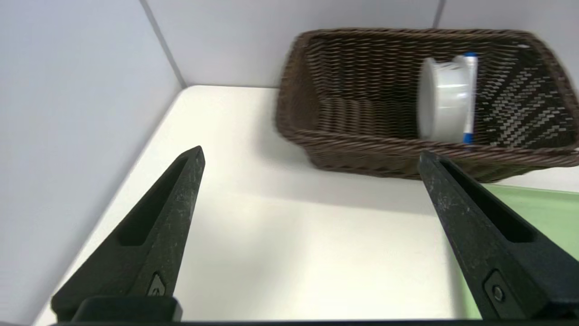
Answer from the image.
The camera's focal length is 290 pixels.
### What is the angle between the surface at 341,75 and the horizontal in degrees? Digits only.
81

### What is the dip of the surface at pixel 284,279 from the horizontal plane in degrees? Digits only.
0

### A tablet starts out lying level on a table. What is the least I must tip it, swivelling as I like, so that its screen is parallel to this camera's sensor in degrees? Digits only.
39

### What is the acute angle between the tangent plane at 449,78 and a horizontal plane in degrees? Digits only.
11

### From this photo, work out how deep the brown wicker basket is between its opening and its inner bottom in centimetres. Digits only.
9.9

